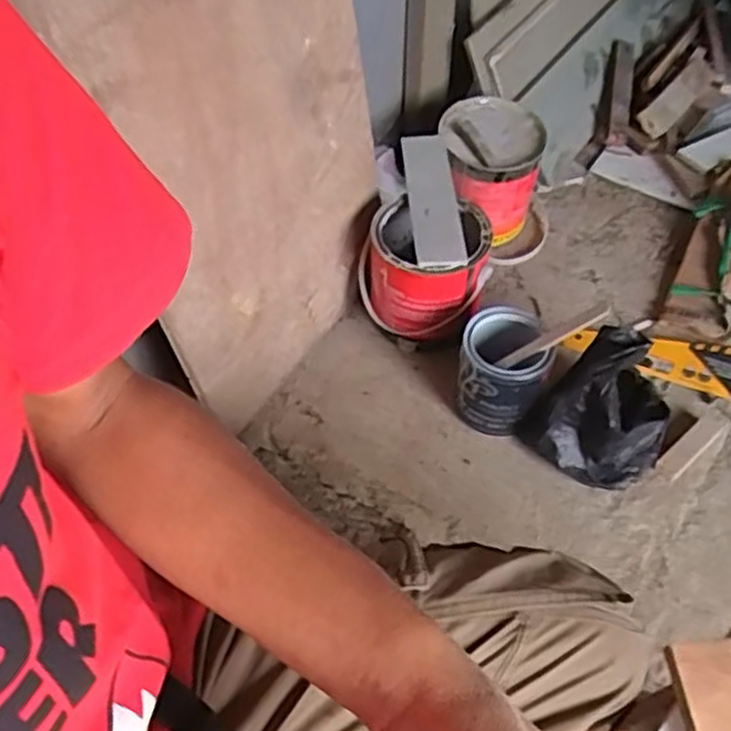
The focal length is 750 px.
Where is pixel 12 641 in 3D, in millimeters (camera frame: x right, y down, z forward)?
(-116, 91, 247)

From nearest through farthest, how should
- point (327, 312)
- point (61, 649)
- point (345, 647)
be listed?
point (61, 649) → point (345, 647) → point (327, 312)

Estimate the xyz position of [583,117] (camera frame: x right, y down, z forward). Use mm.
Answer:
(370, -421, 1280)

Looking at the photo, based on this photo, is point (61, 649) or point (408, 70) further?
point (408, 70)

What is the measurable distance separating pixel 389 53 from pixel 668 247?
502mm

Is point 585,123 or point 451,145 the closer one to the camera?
point 451,145

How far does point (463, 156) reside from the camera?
1030 mm

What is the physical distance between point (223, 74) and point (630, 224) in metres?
0.723

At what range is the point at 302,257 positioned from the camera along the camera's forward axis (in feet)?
3.056

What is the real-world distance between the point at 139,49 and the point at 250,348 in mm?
375

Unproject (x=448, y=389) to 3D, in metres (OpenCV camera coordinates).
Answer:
(0.109, 0.031, 0.993)

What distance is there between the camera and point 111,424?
396mm

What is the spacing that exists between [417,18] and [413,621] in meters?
0.935

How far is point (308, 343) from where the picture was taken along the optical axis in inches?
39.68

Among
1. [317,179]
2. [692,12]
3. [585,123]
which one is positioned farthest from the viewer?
[692,12]

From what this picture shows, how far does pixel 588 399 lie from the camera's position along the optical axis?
854mm

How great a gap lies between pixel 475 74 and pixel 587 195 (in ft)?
0.878

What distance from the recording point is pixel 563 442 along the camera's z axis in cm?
88.2

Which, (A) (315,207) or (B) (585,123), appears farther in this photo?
(B) (585,123)

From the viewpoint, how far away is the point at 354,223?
99.3 centimetres

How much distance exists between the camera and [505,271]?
3.627 feet

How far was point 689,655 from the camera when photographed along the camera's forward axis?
1.795 feet

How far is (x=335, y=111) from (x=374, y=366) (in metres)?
0.336
